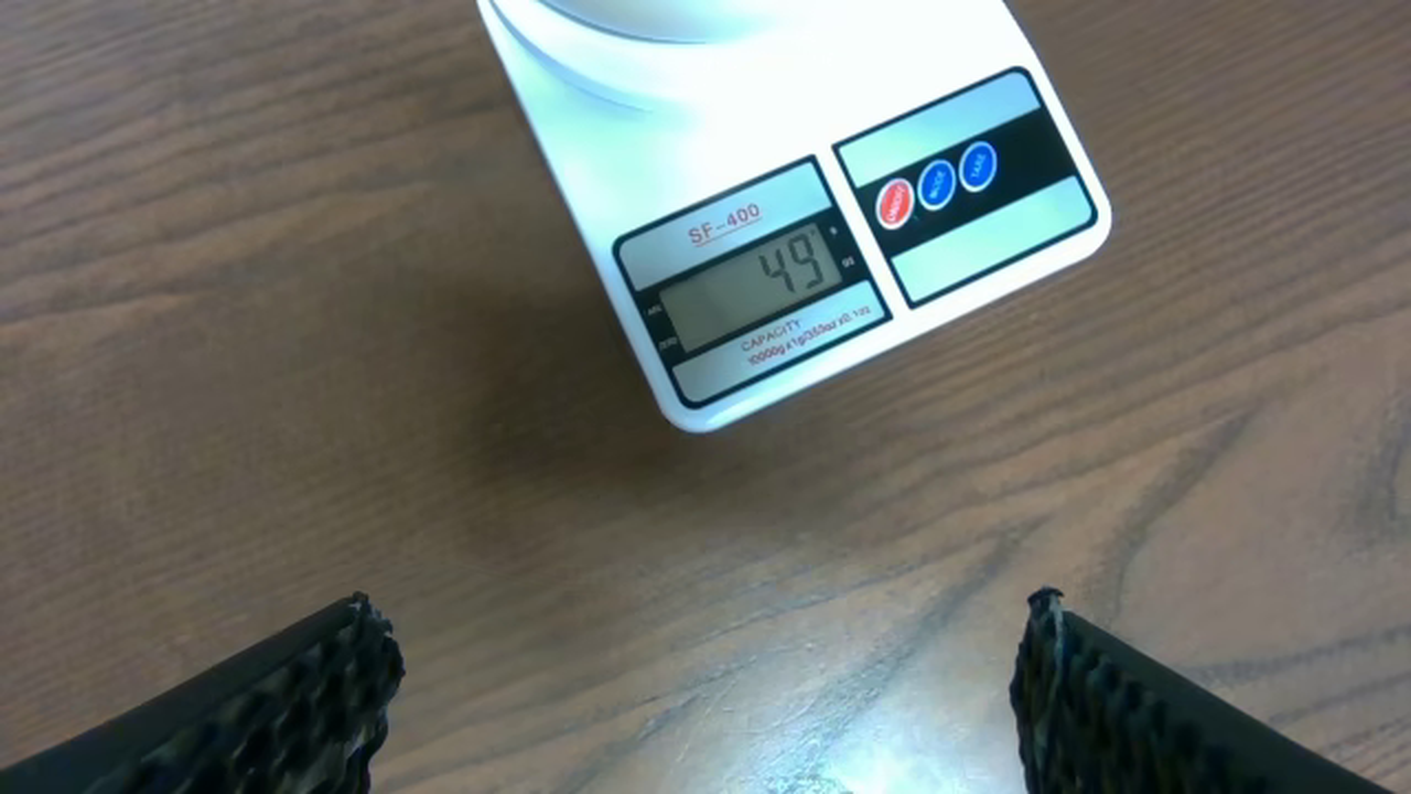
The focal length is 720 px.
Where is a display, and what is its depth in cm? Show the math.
Position in the image: (772, 276)
Opposite edges: (672, 321), (830, 249)
Apparent size = √((830 - 672)² + (321 - 249)²) = 174 px
Physical size ≈ 5.2 cm
Depth = focal length × physical size / apparent size = 720 × 5.2 / 174 = 21.5 cm
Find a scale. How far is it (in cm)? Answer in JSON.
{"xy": [821, 166], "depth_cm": 21.6}
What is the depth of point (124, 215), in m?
0.235
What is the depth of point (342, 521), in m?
0.216
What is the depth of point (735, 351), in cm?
21.0
